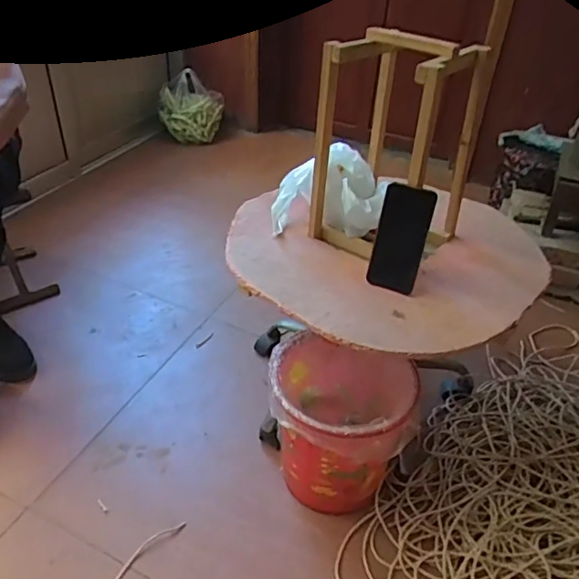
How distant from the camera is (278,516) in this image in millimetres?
974

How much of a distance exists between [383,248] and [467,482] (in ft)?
1.618

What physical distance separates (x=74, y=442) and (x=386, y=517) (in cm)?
61.9

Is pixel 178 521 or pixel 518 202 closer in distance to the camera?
pixel 178 521

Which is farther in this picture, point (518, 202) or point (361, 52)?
point (518, 202)

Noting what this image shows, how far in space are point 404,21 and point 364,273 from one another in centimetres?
129.3

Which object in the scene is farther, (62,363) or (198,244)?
(198,244)

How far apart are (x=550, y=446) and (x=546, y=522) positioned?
164mm

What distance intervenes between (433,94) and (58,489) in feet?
2.949

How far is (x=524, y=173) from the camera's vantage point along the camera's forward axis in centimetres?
155.3

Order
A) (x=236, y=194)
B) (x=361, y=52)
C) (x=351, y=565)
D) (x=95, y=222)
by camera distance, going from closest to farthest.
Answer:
(x=361, y=52) < (x=351, y=565) < (x=95, y=222) < (x=236, y=194)

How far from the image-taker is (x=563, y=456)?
1040 mm

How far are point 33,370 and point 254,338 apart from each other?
498mm

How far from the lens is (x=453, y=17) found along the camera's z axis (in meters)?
1.683

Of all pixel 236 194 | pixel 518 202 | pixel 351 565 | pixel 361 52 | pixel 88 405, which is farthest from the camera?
pixel 236 194

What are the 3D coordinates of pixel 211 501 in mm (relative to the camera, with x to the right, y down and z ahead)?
(-142, 385, 1000)

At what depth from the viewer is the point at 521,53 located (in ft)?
4.961

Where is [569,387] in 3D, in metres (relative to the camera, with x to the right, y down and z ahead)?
(0.595, 0.209, 1.170)

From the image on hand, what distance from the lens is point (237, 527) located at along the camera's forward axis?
0.963 meters

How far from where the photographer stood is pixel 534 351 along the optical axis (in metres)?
1.299

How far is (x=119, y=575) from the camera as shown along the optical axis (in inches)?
35.12

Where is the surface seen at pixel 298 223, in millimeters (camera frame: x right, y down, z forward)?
(16, -120, 995)

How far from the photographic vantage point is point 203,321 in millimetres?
1360
